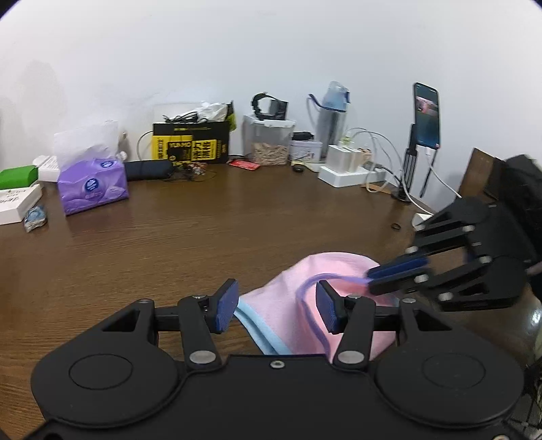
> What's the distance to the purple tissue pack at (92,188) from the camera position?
14.1 inches
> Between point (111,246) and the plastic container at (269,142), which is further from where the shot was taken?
The plastic container at (269,142)
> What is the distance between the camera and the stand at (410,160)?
21.5 inches
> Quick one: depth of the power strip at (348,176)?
23.2 inches
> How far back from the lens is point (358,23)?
23.6 inches
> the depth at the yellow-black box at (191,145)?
22.3 inches
